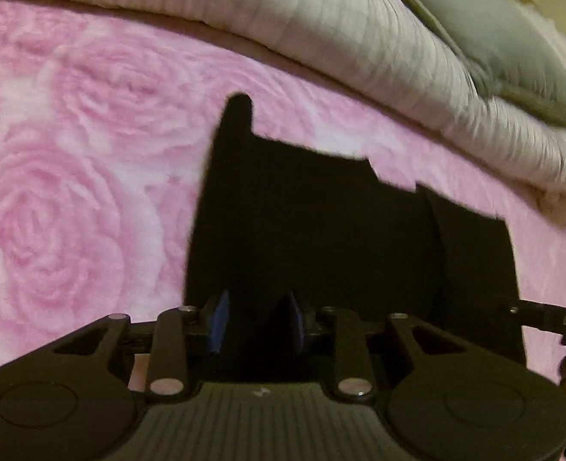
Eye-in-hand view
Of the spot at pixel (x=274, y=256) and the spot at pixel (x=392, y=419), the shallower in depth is the spot at pixel (x=392, y=419).
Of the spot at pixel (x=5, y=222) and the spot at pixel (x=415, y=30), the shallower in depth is the spot at pixel (x=5, y=222).
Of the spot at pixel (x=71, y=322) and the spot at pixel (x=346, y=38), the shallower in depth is the spot at pixel (x=71, y=322).
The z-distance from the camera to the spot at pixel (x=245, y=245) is 0.19 m.
